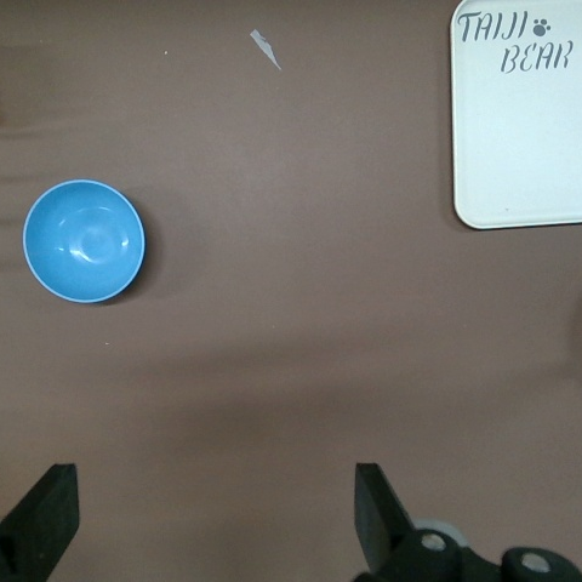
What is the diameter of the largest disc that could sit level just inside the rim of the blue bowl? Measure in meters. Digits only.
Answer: 0.119
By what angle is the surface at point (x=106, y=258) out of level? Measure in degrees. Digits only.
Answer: 7
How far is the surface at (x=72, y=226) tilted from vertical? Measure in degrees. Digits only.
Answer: 67
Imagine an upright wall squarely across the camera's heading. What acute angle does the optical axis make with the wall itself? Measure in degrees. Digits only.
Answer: 7
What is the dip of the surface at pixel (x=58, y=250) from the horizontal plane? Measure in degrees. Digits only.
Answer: 37
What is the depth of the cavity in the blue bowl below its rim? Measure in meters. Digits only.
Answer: 0.036
